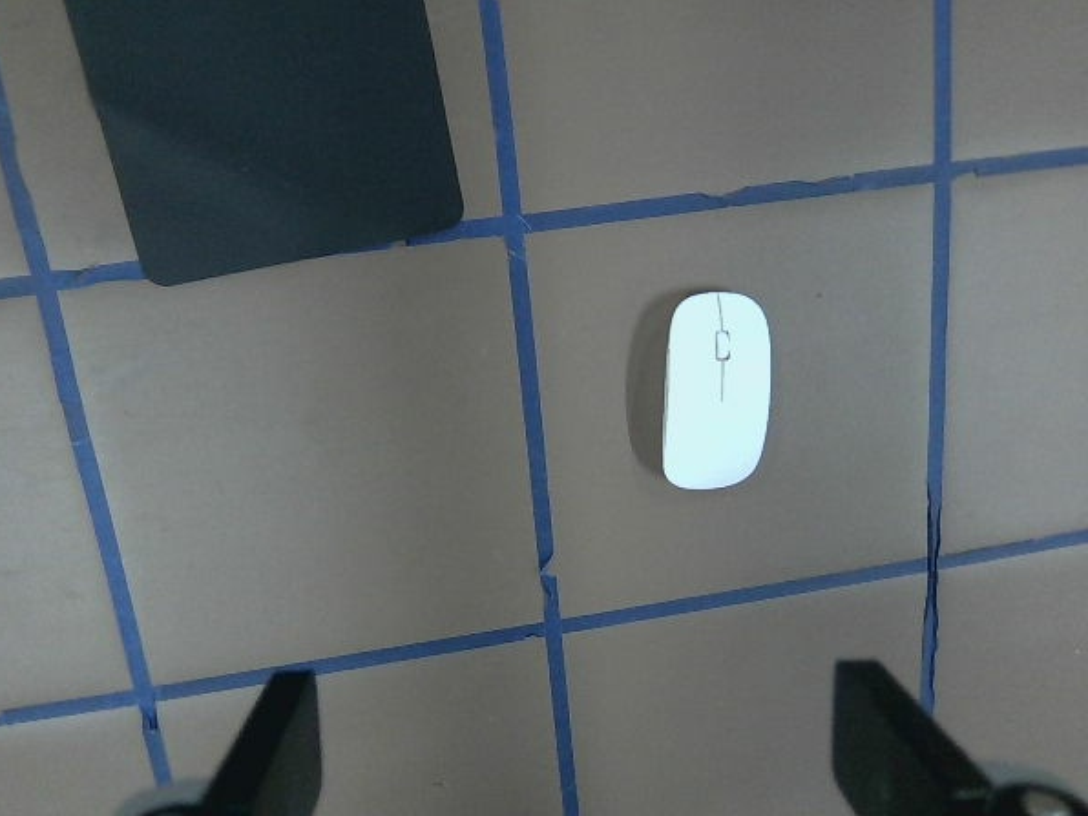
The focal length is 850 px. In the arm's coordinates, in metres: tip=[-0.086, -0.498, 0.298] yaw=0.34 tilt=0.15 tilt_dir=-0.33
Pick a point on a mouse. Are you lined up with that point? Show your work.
Mouse: pixel (716, 413)
Where the gripper would land: (463, 372)
Error right in the image ~ 0.136 m
Error up in the image ~ -0.026 m
Image right, in the arm's axes = (cos(yaw), sin(yaw)) = (cos(0.34), sin(0.34)) = (0.943, 0.333)
Image up, in the arm's axes = (-sin(yaw), cos(yaw)) = (-0.333, 0.943)
Move = error right * image right + error up * image up = 0.136 * (0.943, 0.333) + (-0.026) * (-0.333, 0.943) = (0.137, 0.021) m
New position = tip + move = (-0.086, -0.498) + (0.137, 0.021) = (0.051, -0.477) m
Length of the move = sqrt(0.137**2 + 0.021**2) = 0.139 m
Lined up (within 0.02 m)? 0.139 >= 0.02, so no
